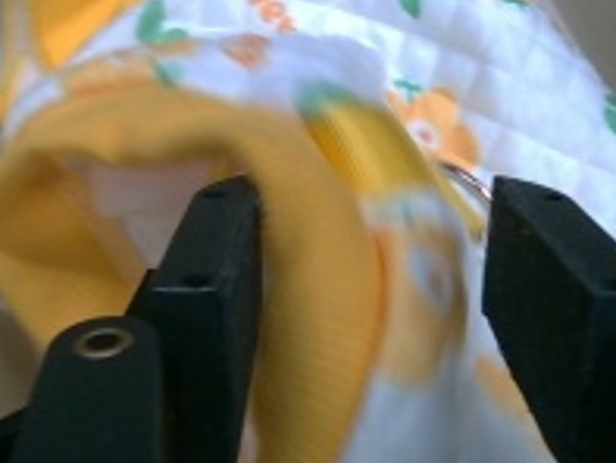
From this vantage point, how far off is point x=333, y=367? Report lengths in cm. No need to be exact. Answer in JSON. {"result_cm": 9}
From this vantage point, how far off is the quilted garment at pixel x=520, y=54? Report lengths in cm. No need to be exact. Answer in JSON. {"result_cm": 16}
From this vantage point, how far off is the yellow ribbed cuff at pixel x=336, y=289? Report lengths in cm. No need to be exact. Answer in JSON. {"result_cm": 10}
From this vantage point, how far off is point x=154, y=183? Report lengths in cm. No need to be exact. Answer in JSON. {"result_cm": 13}
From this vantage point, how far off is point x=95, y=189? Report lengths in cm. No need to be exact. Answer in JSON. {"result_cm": 14}
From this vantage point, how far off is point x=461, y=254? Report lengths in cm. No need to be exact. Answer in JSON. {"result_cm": 11}
